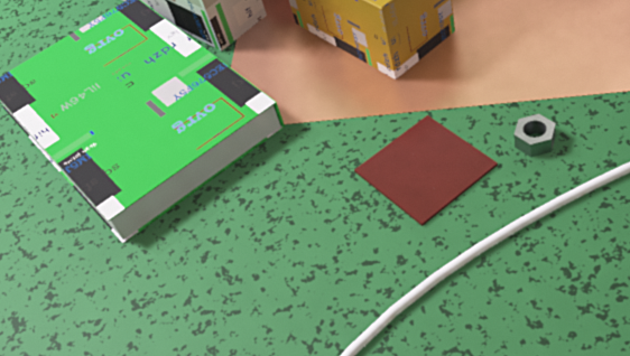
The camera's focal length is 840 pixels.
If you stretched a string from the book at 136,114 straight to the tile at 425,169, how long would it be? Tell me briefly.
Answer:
~22.7 cm
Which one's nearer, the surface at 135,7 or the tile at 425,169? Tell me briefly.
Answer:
the tile at 425,169
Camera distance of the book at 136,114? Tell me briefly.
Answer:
Its depth is about 64.8 cm.
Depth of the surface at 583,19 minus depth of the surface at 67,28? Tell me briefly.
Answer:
My estimate is -14.3 cm.
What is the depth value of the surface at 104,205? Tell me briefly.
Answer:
It's about 59.1 cm away.
